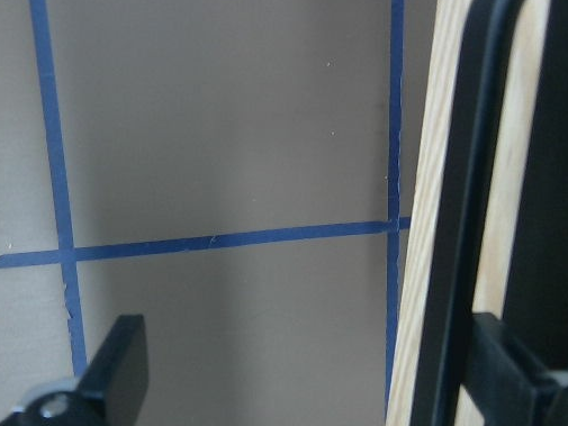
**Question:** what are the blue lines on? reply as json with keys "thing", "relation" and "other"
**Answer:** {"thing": "blue lines", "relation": "on", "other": "grey surface"}

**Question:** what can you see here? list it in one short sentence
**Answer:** there's a grey surface with blue lines, a long object with black and pale wood-like strips, and two dark gripper fingers.

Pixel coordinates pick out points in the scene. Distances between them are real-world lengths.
**Question:** Between the spot at (155, 137) and the spot at (232, 147), what's the distance?
**Answer:** Approximately 53 millimeters

**Question:** How far does the point at (465, 270) lie from the point of view of this shot?
**Answer:** Approximately 133 millimeters

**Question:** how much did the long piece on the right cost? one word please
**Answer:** unknown

**Question:** Could you tell me how far apart the point at (465, 270) and the spot at (228, 11) really are?
**Answer:** Approximately 273 millimeters

**Question:** Tell which is farther away: the spot at (228, 11) or the spot at (454, 350).
**Answer:** The spot at (228, 11)

